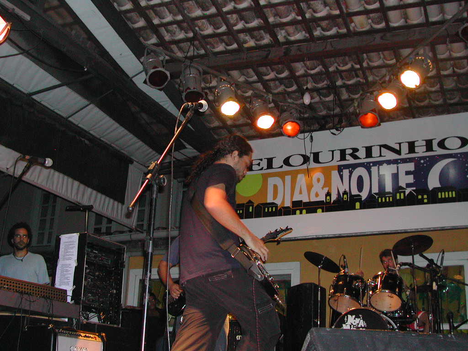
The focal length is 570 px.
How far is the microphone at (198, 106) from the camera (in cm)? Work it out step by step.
Edges: (190, 107), (207, 103)
Actual size across the view ≈ 7.7 cm
Apparent size = √((207 − 190)² + (107 − 103)²) = 17 px
Distance from the camera = focal length × actual size / apparent size = 570 × 7.7 / 17 = 258.2 cm
